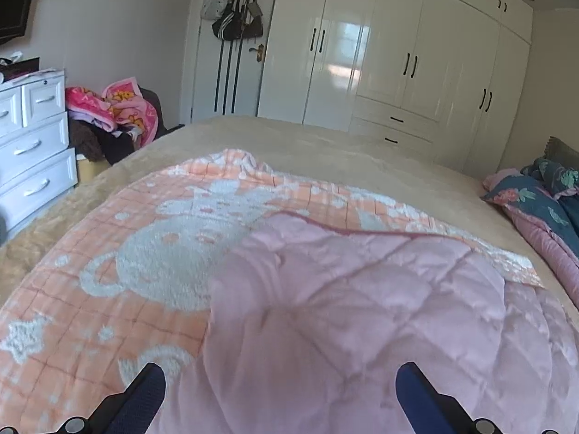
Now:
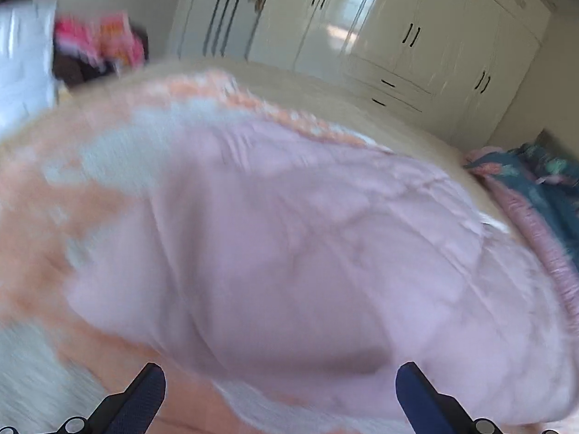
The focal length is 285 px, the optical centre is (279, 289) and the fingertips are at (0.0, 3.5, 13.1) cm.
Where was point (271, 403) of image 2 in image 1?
out of view
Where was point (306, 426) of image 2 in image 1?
out of view
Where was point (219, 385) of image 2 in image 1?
out of view
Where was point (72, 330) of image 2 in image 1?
out of view
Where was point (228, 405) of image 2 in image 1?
out of view
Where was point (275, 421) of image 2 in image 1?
out of view
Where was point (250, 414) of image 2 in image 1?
out of view
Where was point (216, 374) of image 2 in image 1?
out of view
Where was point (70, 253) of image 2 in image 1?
[121, 374]
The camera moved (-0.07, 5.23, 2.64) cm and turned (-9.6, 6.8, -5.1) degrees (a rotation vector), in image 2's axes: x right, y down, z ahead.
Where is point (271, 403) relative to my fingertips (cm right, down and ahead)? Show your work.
Same point in image 1: out of view, so can't triangulate
Depth ≈ 14.8 cm
Right of the camera ≈ -0.4 cm
Down from the camera ≈ 6.3 cm
From the fingertips = (right, down, depth) − fingertips = (-0.4, 6.3, 14.8) − (0.0, 3.5, 13.1) = (-0.4, 2.8, 1.7) cm
Between the fingers? no
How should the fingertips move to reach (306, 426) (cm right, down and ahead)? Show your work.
Same point in image 1: out of view, so can't triangulate
Depth ≈ 14.5 cm
Right of the camera ≈ 1.5 cm
Down from the camera ≈ 7.6 cm
From the fingertips = (right, down, depth) − fingertips = (1.5, 7.6, 14.5) − (0.0, 3.5, 13.1) = (1.5, 4.1, 1.4) cm
Between the fingers? no
